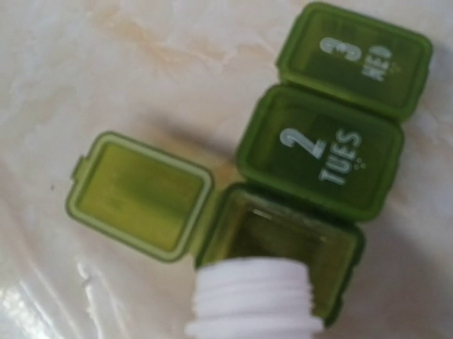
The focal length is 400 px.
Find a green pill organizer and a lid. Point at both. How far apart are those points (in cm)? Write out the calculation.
Green pill organizer: pixel (318, 152), depth: about 10.4 cm
Lid: pixel (360, 59), depth: about 10.7 cm
Gap across the image: about 3.0 cm
Depth gap = 10.7 - 10.4 = 0.3 cm
Distance = sqrt(gap across the image^2 + depth gap^2) = sqrt(3.0^2 + 0.3^2) = 3.0 cm
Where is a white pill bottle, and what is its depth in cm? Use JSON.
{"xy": [254, 328], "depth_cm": 7.3}
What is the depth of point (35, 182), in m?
0.140
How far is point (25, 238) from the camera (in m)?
0.136
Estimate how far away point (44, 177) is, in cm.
14.0
